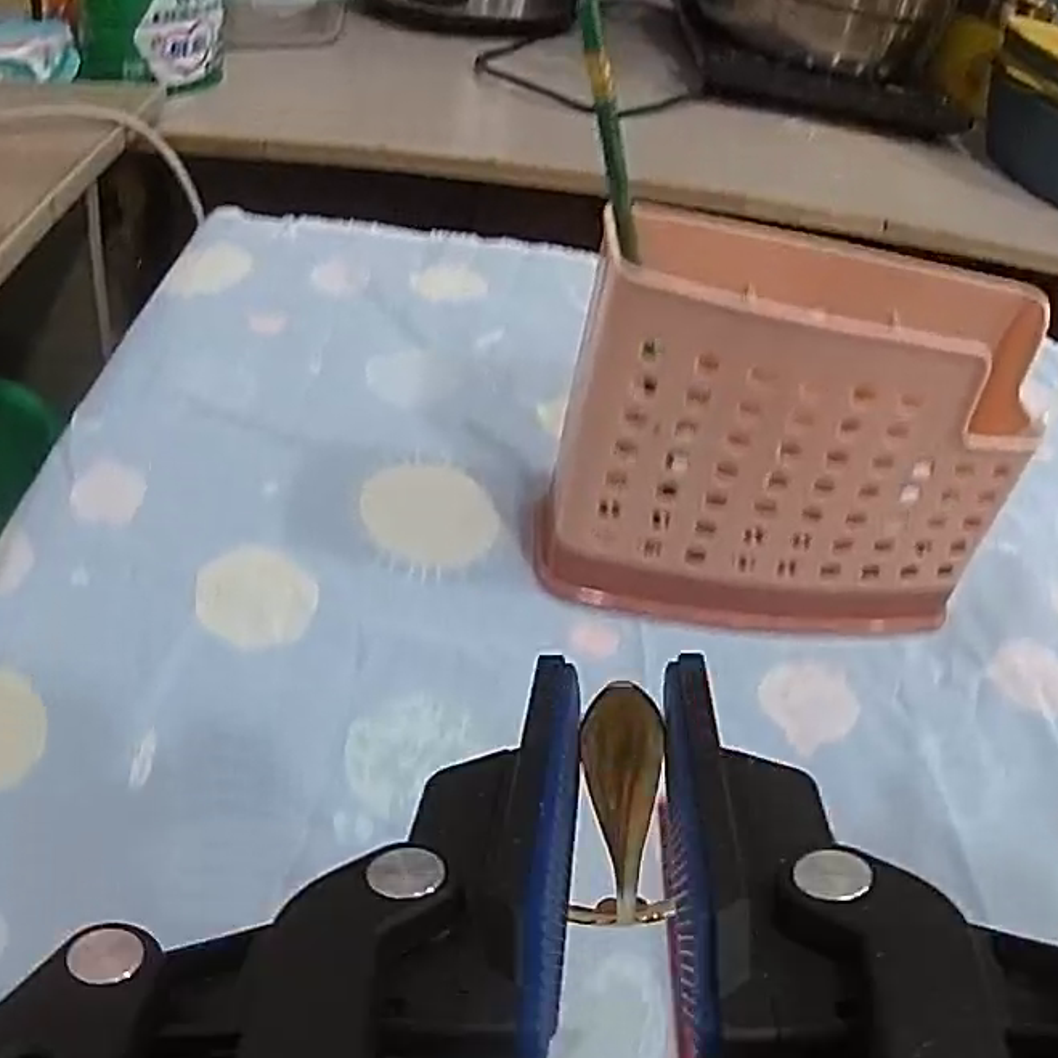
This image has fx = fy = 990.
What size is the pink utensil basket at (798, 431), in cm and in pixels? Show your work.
Real size ≈ 16.0 cm
Edges: (759, 628), (838, 243)
Size in the image = √((838 - 759)² + (628 - 243)²) = 393 px
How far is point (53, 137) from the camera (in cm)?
56.1
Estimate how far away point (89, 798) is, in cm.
27.5
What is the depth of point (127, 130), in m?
0.597
